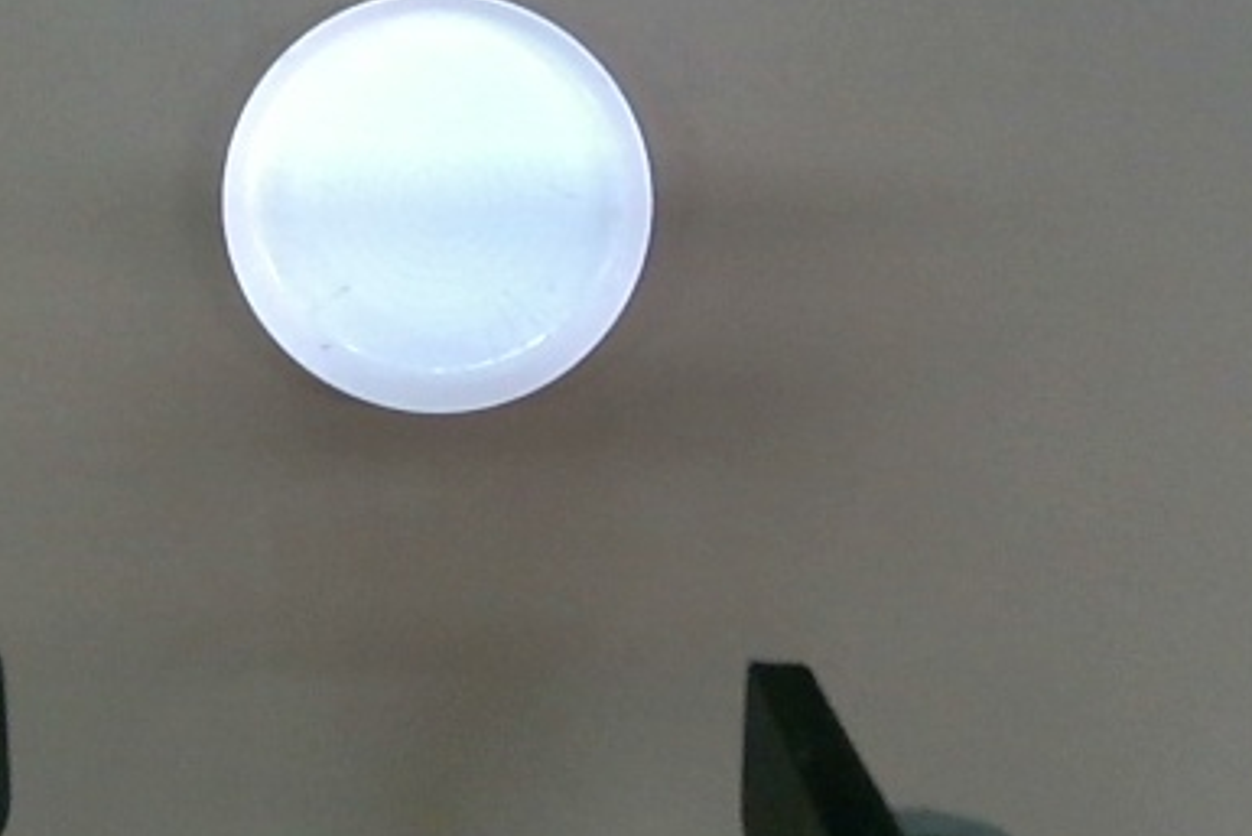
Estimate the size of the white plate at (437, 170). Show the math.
Real span: about 18.4 cm
Edges: (286, 51), (588, 352)
Span in the image = sqrt((588 - 286)^2 + (352 - 51)^2) = 426 px
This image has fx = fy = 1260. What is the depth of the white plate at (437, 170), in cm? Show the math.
Depth = focal length * real span / span in the image = 1260 * 18.4 / 426 = 54.4 cm
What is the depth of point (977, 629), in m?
0.597
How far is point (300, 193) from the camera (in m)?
0.546
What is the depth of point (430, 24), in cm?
53.2
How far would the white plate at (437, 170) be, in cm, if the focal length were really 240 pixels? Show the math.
Depth = focal length * real span / span in the image = 240 * 18.4 / 426 = 10.4 cm
